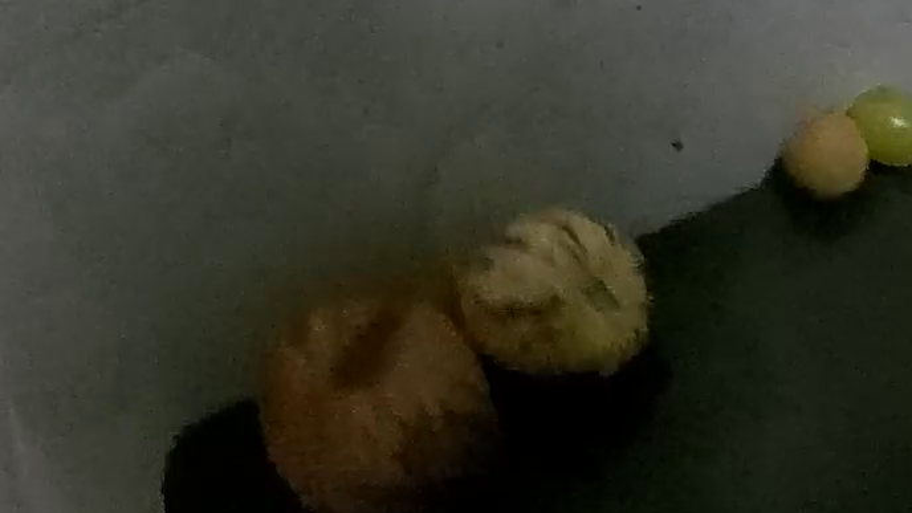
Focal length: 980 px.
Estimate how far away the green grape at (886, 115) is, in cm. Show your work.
Physical size ≈ 2.8 cm
Edges: (873, 88), (911, 164)
Size in the image = √((911 - 873)² + (164 - 88)²) = 85 px
Depth = focal length · physical size / size in the image = 980 · 2.8 / 85 = 32.3 cm
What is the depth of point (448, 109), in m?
0.270
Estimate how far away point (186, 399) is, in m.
0.311
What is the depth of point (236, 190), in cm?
26.5
